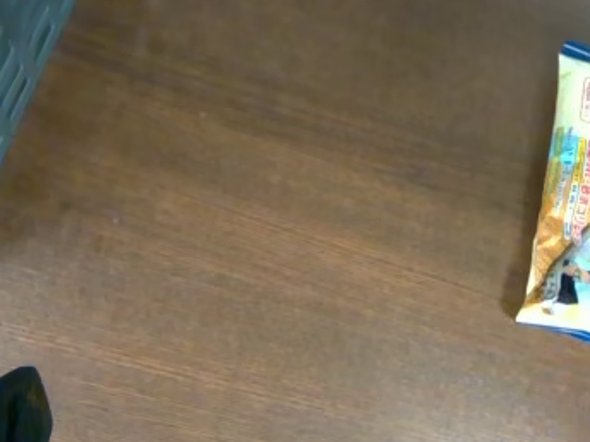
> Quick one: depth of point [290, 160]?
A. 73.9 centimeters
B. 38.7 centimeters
B.
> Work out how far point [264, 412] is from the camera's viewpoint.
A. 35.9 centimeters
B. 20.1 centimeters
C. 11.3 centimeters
A.
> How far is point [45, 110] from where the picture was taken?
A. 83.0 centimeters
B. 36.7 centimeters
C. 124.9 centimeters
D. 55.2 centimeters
B.
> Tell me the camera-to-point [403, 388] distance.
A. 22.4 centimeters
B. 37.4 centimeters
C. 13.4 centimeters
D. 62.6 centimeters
B.
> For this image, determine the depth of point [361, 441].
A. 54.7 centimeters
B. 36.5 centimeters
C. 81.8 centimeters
B.
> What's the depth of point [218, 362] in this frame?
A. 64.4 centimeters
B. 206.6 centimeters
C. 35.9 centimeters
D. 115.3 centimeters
C.
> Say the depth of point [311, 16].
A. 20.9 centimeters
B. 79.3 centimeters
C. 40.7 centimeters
C.
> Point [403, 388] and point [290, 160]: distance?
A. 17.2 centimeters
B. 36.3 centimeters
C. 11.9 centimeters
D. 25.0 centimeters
A.
